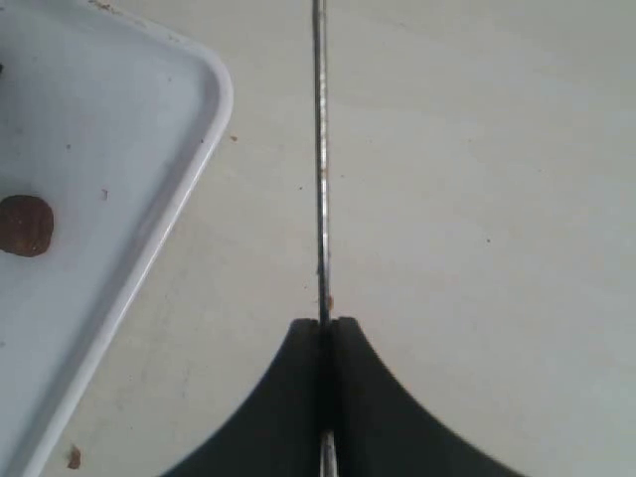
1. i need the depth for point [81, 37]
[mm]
Roughly 260 mm from the viewpoint.
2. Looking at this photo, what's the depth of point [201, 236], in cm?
Roughly 23.7 cm from the viewpoint.
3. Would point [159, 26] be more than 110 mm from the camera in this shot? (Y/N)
Y.
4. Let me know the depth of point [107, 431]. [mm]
228 mm from the camera.
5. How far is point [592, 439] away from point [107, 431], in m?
Roughly 0.212 m in a straight line.
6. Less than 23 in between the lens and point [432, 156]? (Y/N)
Y.
